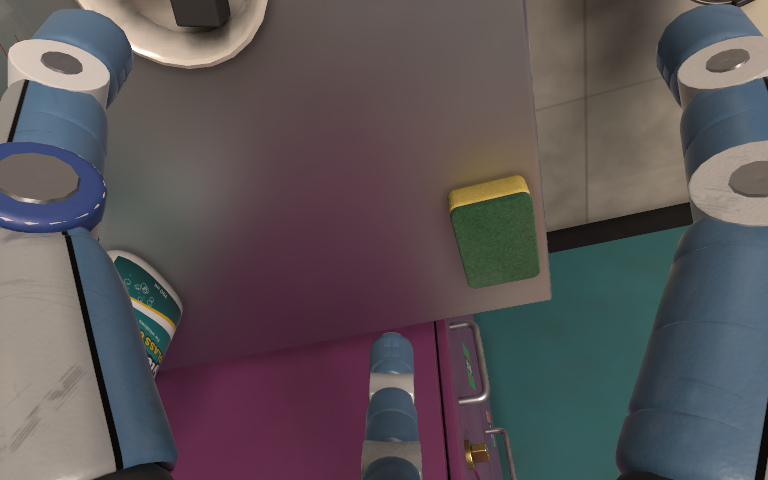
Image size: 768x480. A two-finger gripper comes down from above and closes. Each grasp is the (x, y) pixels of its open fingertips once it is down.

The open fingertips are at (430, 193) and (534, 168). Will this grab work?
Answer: No

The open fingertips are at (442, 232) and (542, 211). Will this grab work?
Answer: Yes

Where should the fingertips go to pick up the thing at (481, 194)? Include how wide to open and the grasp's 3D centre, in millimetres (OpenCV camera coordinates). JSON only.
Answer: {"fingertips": [[444, 238], [542, 217]], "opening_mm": 86, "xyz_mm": [96, -11, 394]}

